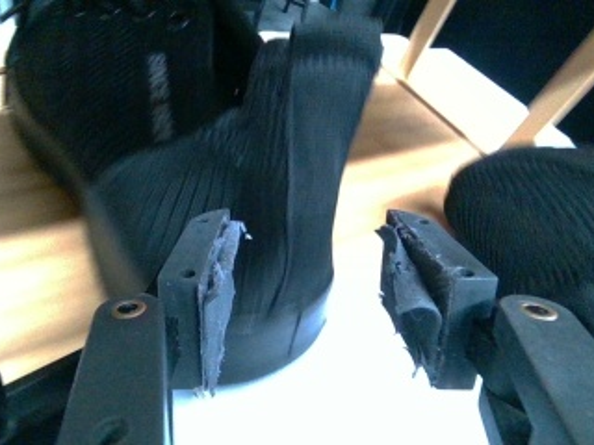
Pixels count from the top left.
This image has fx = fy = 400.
Operator: Distance of the surface at <106, 427> from the lens?
Robot: Approx. 4.5 cm
Operator: How much distance separates the camera from the surface at <292, 190>?
Robot: Approx. 12.9 cm
Operator: Determine the distance from the surface at <130, 167> to the surface at <494, 219>.
Robot: Approx. 18.8 cm
Operator: Between the surface at <494, 219> and the surface at <130, 167>, which is nearer the lens?
Robot: The surface at <130, 167>
Operator: What is the depth value of the surface at <10, 221>?
Robot: Approx. 17.6 cm
Operator: Looking at this photo, is the surface at <164, 158> farther from the camera than the surface at <47, 47>?
Robot: No
